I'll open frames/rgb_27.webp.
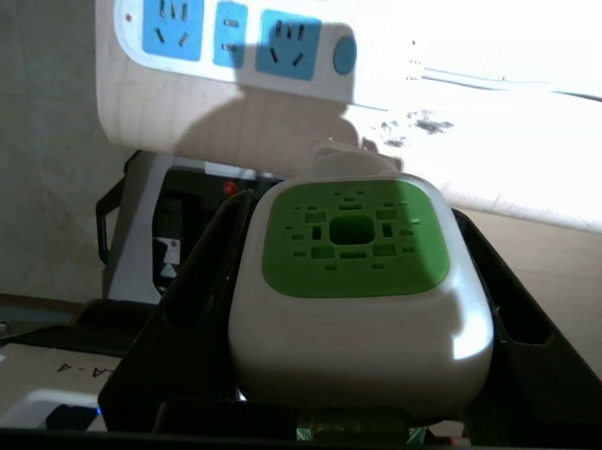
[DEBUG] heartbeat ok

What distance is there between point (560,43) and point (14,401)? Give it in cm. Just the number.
47.2
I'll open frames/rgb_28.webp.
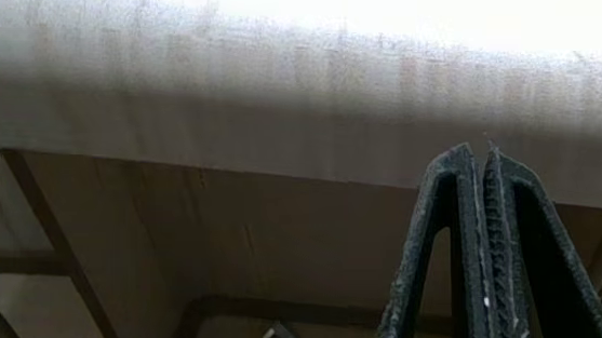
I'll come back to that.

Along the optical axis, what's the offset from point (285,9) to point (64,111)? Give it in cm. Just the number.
4.2
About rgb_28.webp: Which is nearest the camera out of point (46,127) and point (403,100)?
point (403,100)
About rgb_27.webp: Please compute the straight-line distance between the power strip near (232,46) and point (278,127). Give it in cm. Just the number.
6.0
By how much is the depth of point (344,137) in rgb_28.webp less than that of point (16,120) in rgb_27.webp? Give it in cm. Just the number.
89.8
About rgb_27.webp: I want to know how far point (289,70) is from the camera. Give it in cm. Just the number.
23.3
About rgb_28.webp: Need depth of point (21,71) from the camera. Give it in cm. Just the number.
29.6
